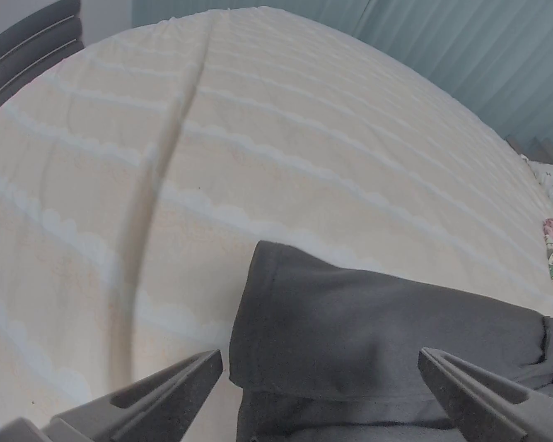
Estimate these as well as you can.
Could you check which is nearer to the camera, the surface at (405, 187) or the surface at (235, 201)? That's the surface at (235, 201).
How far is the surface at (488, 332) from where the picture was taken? Depth: 0.128m.
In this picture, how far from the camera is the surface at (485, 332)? Approximately 0.128m.
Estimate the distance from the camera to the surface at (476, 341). Around 0.121m.
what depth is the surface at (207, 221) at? The surface at (207, 221) sits about 0.148m away.
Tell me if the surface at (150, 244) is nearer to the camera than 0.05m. no
